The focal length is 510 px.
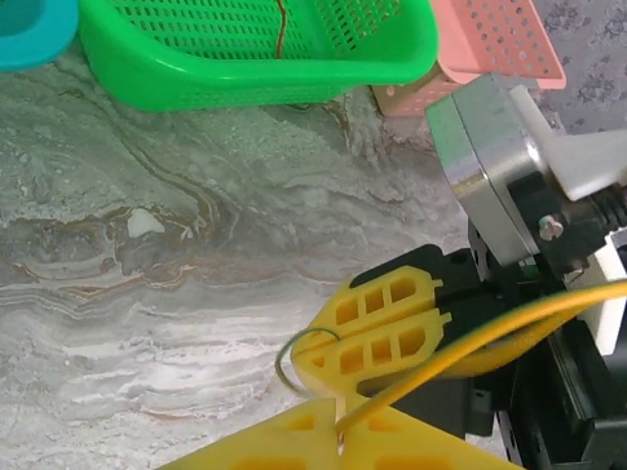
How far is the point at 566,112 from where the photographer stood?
72.5 centimetres

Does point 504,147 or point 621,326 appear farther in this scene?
point 621,326

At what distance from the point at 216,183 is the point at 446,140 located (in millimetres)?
235

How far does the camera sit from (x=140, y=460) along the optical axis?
0.870ft

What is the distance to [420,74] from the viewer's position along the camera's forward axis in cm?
35.1

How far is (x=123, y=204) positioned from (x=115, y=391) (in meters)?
0.108

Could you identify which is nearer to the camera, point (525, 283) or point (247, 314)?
point (525, 283)

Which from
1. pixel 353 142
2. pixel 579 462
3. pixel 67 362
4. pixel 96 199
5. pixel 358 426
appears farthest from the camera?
pixel 353 142

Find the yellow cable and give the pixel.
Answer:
(481,340)

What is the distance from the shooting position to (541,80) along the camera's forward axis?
0.482 meters

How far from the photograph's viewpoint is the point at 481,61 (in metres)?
0.583

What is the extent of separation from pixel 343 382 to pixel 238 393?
15.0cm

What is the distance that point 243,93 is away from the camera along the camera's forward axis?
0.326 m

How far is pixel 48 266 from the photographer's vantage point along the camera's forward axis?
273 millimetres

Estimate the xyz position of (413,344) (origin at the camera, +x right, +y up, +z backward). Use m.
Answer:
(0.034, -0.037, -0.173)

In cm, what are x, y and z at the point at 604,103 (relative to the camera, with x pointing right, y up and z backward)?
(40.3, 18.2, -68.4)

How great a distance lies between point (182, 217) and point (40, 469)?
155mm

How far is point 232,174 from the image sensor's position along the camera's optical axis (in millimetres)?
355
